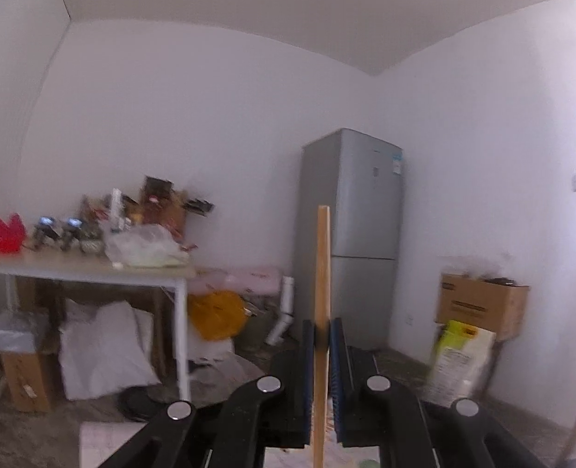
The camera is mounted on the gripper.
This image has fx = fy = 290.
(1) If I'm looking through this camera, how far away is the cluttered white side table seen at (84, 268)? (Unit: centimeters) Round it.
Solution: 72 cm
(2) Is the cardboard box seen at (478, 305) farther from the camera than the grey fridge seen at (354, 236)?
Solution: no
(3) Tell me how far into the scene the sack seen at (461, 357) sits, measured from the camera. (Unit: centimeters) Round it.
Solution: 106 cm
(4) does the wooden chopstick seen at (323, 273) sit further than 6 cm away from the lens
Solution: yes
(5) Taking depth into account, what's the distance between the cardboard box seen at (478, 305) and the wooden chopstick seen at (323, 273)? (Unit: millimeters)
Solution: 1402 mm
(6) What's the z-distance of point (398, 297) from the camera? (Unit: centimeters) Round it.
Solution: 202 cm
